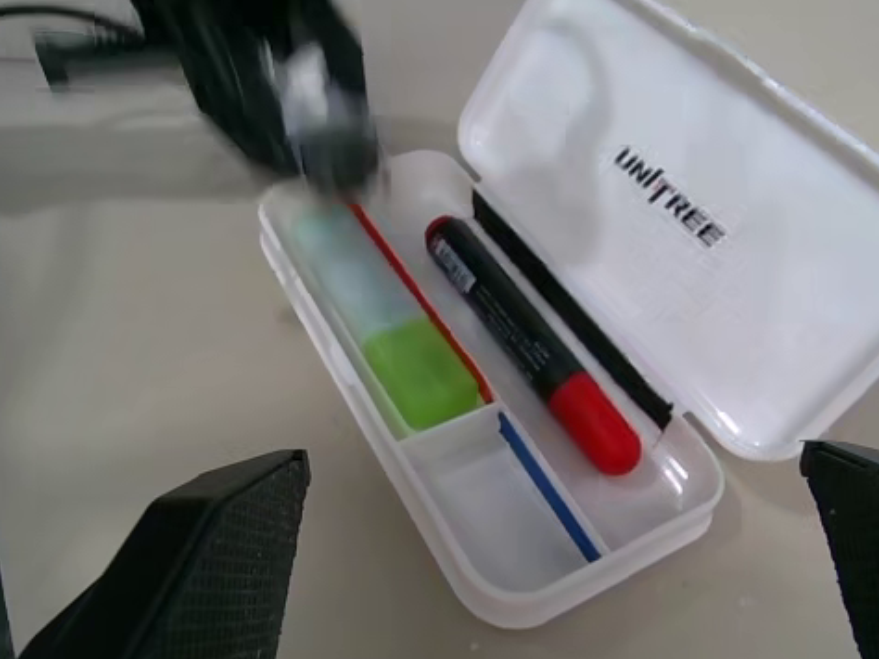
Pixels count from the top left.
Question: If the green marker located at column 421, row 374 should be pushed toward the red marker located at column 553, row 370, do the fingers go on its left or right side in the camera image?
Answer: left

Question: If a pointer landed on the green marker located at column 421, row 374 when it was meant for the red marker located at column 553, row 370, which direction would correct it, left or right?
Answer: right

